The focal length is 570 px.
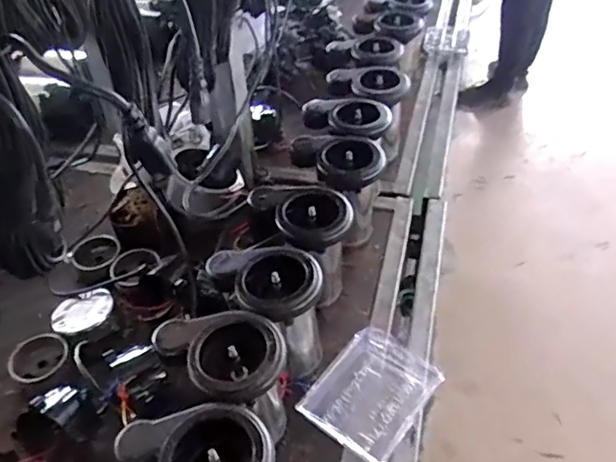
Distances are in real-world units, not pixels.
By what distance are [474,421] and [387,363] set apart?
0.978 meters

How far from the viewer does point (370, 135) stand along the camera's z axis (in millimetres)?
1026

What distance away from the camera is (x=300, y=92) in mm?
1597

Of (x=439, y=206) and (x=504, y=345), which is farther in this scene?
(x=504, y=345)

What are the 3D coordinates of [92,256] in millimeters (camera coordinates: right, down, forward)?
(-407, 49, 1072)

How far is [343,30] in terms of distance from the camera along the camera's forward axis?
1688 millimetres

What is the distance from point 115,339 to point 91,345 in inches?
2.06

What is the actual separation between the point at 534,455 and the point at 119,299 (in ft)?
4.193

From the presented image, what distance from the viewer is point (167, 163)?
0.434 m

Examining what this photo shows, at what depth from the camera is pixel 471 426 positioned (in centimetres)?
170.1

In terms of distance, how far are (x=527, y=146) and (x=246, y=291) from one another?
2.019 meters

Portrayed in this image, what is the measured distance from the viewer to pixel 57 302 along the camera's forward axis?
0.991 m

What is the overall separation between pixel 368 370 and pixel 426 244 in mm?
314

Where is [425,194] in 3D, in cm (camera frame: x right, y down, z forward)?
(24.8, -7.8, 119.7)

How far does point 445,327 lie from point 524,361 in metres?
0.272

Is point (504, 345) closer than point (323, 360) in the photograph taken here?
No

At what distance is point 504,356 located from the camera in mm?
1797

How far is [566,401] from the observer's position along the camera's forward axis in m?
1.695

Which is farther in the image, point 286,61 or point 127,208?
point 286,61

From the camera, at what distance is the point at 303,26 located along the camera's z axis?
5.530 feet

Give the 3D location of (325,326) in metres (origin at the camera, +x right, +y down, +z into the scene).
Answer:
(0.029, 0.160, 0.955)

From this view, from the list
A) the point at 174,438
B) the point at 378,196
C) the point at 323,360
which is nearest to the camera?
the point at 174,438

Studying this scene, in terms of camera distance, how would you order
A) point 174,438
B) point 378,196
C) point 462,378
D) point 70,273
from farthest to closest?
1. point 462,378
2. point 378,196
3. point 70,273
4. point 174,438
